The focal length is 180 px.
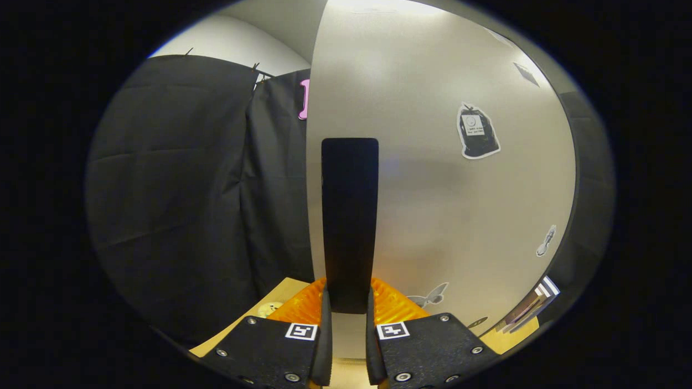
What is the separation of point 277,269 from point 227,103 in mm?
1213

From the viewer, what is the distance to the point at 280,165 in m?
0.878

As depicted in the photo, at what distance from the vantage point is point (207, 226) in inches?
29.53

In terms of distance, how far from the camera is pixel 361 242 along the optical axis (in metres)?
0.101

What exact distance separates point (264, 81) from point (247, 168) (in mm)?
672

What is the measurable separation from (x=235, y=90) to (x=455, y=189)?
48.29 inches

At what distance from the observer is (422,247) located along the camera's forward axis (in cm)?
12.4

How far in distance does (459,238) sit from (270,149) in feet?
3.147

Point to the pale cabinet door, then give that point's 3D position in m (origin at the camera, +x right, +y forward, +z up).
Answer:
(462, 216), at (0.090, 0.116, -0.019)

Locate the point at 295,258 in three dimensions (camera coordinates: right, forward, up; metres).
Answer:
(-0.301, 0.960, -0.433)

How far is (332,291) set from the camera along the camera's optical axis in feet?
0.356

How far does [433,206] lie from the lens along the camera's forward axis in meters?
0.119

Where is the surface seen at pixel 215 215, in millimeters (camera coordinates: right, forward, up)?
(-736, 792, -133)

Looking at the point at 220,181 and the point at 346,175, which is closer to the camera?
the point at 346,175

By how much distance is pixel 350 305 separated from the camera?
0.109 m

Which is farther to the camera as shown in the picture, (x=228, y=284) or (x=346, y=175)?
(x=228, y=284)

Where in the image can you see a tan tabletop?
(279, 296)

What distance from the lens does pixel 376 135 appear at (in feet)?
0.388
